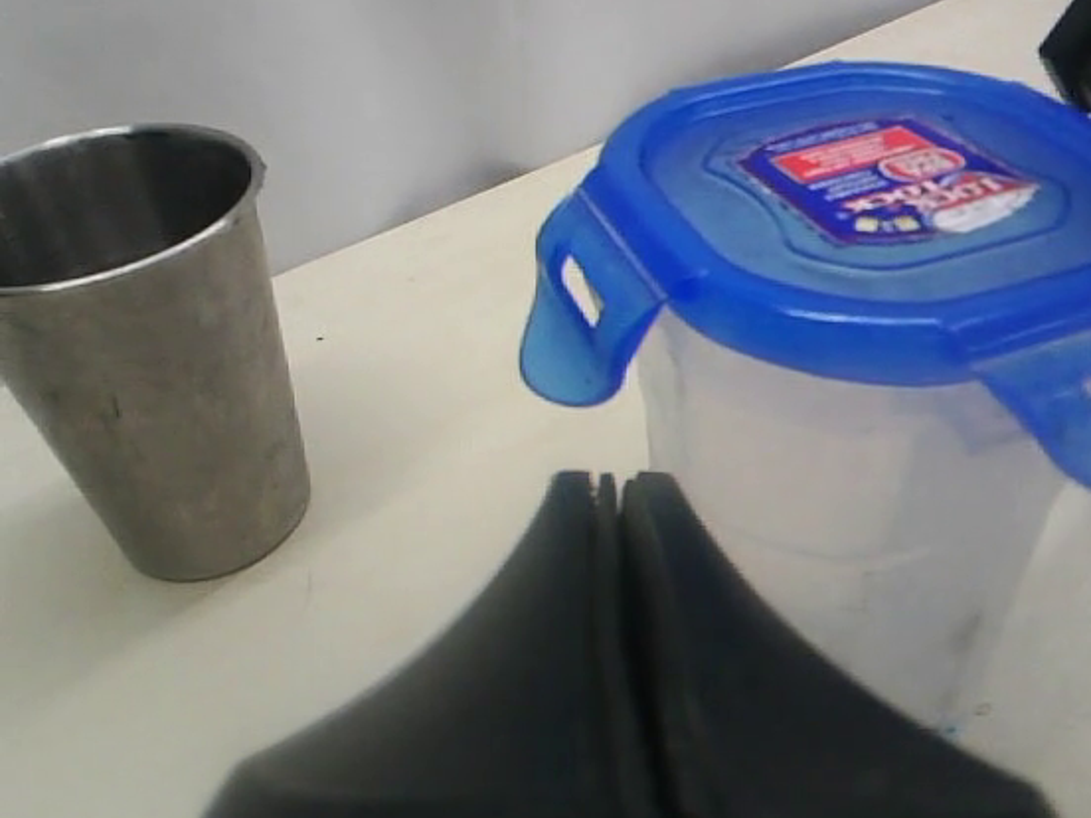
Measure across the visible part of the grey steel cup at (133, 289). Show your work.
Actual span ≈ 13.7 cm
Opposite edges: (110, 131), (177, 579)
Span in pixels = sqrt((177 - 110)^2 + (579 - 131)^2) = 453 px
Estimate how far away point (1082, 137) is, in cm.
15.5
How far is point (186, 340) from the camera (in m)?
0.255
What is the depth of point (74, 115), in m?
0.368
